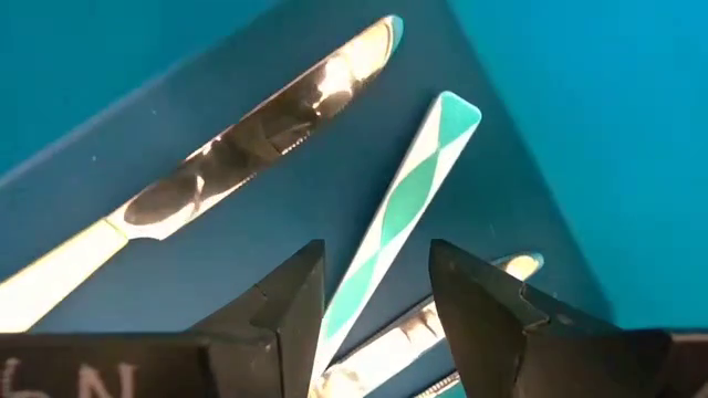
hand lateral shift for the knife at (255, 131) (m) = left: 0.04
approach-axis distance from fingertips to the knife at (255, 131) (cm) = 2
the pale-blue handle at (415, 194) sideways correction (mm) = right: 11
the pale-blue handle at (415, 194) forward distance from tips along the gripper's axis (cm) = 2
